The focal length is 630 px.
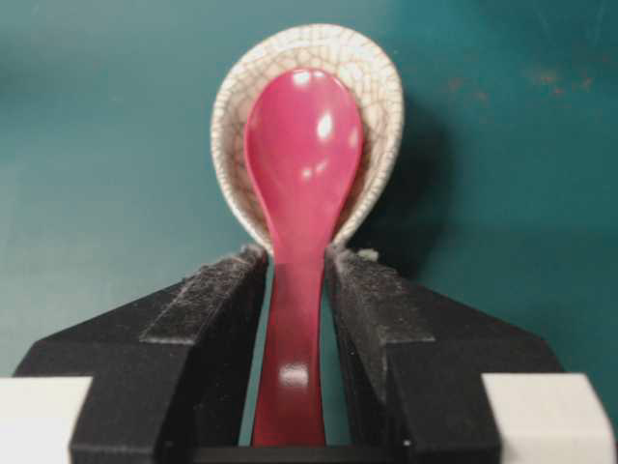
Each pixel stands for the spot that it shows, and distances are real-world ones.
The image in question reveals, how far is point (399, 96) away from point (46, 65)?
0.17 meters

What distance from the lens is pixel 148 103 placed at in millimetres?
255

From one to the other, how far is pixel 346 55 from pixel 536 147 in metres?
0.07

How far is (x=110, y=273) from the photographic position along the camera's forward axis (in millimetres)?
220

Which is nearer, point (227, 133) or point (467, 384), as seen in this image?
point (467, 384)

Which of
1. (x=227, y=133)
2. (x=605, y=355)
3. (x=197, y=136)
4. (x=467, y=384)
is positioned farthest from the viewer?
(x=197, y=136)

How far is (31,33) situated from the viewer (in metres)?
0.29

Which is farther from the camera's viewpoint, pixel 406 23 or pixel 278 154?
pixel 406 23

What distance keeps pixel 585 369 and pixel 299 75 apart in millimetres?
124

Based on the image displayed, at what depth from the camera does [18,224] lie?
9.40 inches

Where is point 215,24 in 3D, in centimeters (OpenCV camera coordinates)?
(-3.8, -9.2, 26.8)

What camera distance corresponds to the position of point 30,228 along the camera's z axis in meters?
0.24

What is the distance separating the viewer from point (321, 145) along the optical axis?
0.647ft

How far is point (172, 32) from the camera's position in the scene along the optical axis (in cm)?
27.2

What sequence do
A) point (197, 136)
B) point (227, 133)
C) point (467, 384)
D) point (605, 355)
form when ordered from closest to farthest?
point (467, 384) → point (605, 355) → point (227, 133) → point (197, 136)

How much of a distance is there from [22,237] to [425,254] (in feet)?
0.49

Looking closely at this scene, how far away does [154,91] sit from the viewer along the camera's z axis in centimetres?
25.7

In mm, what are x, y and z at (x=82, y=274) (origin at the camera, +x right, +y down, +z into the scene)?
(-79, 12, 222)

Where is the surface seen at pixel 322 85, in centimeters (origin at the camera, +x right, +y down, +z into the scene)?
(0.5, -5.0, 20.3)

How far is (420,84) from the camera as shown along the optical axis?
230 mm

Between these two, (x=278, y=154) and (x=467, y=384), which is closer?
(x=467, y=384)

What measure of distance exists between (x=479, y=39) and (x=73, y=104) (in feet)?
0.55

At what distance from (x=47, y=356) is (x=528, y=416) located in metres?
0.07
